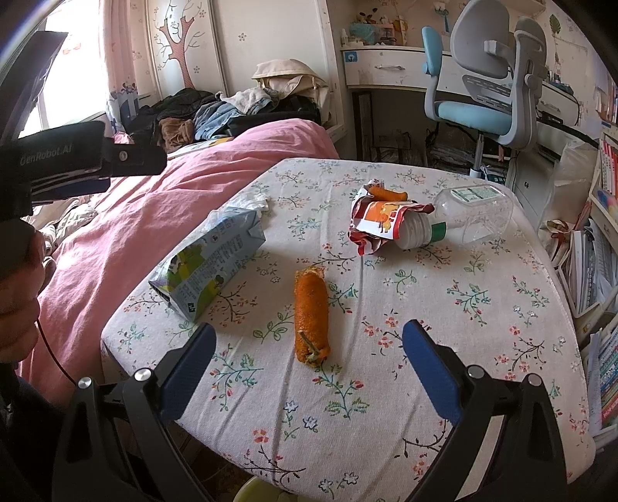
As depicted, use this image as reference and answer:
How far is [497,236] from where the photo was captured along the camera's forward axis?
227 mm

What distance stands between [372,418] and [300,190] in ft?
1.082

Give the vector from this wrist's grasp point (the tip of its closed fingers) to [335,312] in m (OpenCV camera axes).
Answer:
(0.020, 0.007, 0.060)

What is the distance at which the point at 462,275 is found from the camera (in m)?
0.196

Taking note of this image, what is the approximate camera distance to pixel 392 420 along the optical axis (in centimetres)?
11.6

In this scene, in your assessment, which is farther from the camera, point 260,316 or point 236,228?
point 236,228

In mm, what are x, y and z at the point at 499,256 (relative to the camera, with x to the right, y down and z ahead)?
(213, -3, 203)

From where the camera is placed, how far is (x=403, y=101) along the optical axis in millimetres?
1141

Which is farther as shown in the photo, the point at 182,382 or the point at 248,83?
the point at 248,83

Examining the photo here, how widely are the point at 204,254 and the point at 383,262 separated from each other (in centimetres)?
16.9

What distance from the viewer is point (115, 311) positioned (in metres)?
0.218

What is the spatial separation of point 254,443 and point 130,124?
5.082 feet

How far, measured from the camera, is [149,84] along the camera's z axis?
1.008 meters

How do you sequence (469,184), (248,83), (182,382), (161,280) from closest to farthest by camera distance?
(182,382), (161,280), (469,184), (248,83)

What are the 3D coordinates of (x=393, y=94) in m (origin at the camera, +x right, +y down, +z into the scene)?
(0.518, -1.018, 1.141)

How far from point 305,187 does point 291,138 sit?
27.5 centimetres

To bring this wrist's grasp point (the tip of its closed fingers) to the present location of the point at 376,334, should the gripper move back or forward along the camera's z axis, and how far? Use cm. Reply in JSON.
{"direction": "forward", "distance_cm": 3.9}

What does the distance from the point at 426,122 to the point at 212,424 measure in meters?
1.604

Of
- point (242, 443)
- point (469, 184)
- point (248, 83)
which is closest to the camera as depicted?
point (242, 443)

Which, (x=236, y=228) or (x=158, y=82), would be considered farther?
(x=158, y=82)

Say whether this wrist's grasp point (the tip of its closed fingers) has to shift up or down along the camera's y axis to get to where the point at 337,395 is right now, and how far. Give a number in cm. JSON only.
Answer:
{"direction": "down", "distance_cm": 5.2}

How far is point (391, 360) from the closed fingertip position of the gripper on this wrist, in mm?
69

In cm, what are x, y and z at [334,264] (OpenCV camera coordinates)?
(2.5, 0.5, 23.3)

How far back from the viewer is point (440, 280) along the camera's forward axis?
0.197 metres

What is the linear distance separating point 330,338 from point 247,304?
0.082 m

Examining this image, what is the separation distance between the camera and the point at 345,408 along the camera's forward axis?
12.8 centimetres

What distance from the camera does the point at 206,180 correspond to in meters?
0.390
